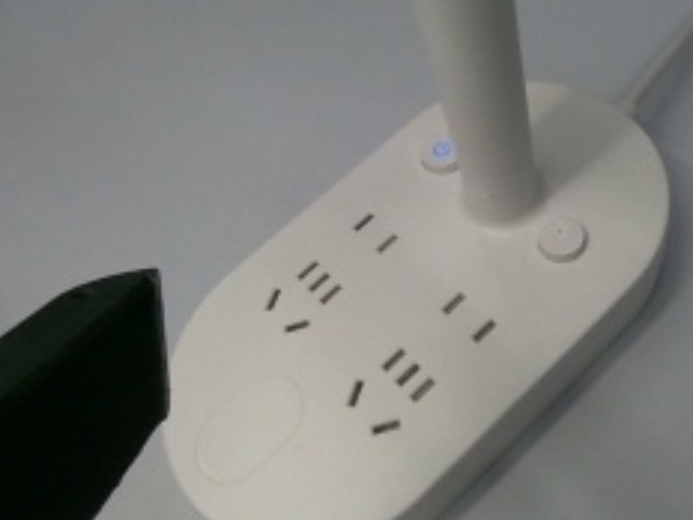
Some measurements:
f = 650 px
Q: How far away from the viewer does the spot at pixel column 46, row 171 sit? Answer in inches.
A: 13.0 in or so.
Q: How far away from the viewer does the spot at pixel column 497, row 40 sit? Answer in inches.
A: 5.5 in or so.
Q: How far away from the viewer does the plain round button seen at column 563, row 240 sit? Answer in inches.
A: 7.3 in or so.
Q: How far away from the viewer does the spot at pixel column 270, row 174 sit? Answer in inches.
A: 11.0 in or so.
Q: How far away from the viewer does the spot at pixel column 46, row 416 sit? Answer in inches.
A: 2.6 in or so.
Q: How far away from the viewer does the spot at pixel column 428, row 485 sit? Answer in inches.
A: 6.6 in or so.
